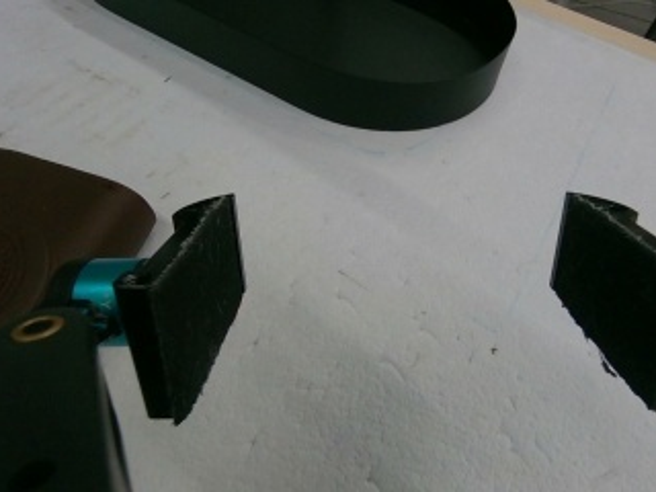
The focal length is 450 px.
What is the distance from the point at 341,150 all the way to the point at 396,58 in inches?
3.55

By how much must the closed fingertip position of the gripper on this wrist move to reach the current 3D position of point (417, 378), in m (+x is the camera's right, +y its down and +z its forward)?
(0.014, 0.040, 0.042)

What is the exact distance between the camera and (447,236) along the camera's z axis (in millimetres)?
189

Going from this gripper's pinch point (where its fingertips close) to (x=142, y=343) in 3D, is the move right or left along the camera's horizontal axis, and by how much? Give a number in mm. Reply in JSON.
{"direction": "left", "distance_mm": 48}

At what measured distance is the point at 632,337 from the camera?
82 mm

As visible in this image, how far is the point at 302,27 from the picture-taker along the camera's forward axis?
0.281 metres

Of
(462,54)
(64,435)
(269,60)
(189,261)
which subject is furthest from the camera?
(462,54)

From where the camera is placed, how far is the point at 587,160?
221 millimetres

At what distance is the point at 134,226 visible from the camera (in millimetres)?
164

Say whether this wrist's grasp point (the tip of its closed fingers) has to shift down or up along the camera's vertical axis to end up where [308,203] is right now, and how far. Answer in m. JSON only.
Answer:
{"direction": "up", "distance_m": 0.025}

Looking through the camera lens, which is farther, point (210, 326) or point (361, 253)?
point (361, 253)

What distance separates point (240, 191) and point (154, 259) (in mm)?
120

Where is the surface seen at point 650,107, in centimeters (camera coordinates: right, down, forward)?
(19.4, -8.3, 25.1)

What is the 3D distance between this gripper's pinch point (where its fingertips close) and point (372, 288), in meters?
0.063

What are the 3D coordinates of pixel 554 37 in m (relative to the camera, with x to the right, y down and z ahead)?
(0.155, -0.142, 0.291)

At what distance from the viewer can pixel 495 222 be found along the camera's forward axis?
195 millimetres

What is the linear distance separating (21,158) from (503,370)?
19.0cm

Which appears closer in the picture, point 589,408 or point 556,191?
point 589,408

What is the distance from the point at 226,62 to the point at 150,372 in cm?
20.9

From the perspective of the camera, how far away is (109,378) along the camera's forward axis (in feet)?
0.476

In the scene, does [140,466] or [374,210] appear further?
[374,210]

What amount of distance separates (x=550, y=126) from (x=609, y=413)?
15.5 cm

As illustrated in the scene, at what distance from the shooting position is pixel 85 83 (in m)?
0.240

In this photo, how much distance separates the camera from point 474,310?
0.169 metres

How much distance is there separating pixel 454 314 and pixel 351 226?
0.056m

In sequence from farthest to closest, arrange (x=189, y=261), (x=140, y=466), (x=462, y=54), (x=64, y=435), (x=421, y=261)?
(x=462, y=54) → (x=421, y=261) → (x=140, y=466) → (x=189, y=261) → (x=64, y=435)

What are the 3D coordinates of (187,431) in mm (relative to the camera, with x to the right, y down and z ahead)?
(-43, 58, 142)
